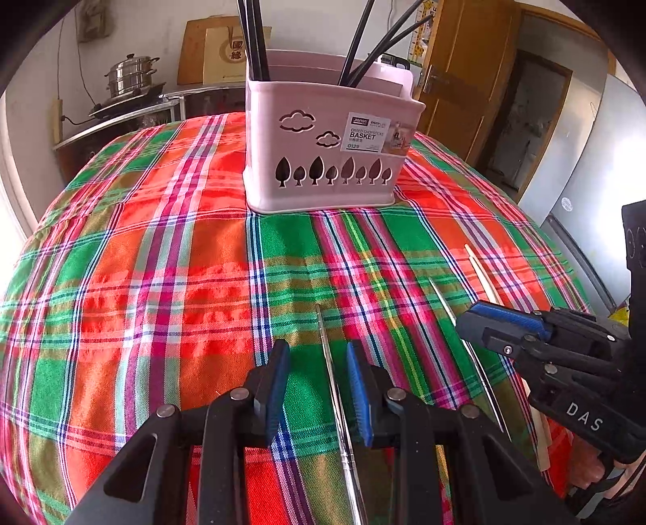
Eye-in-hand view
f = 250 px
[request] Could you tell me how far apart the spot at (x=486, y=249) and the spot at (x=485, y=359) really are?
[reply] about 13.3 cm
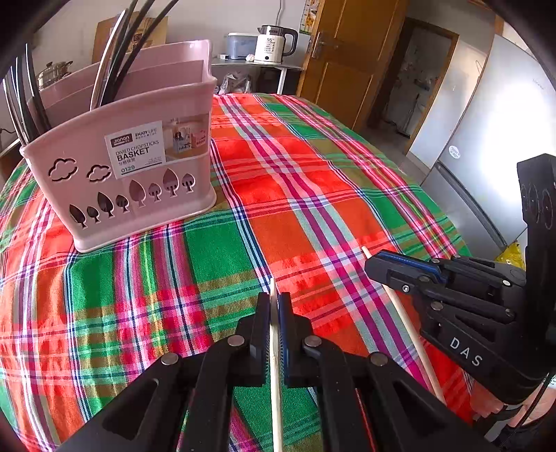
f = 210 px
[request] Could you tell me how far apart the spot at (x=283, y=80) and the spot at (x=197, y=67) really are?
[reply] about 110.3 cm
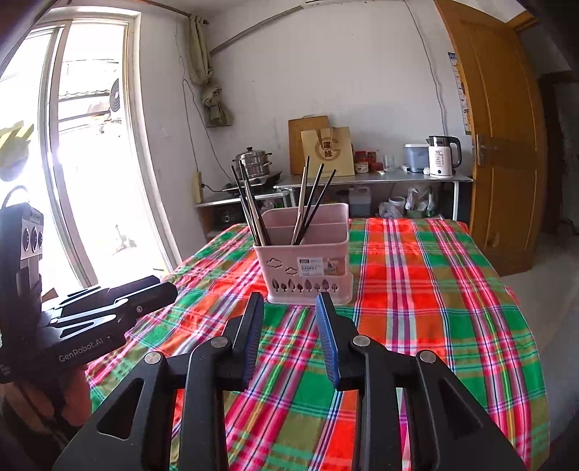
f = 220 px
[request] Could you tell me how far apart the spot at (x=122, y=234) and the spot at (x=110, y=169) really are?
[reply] about 190.6 cm
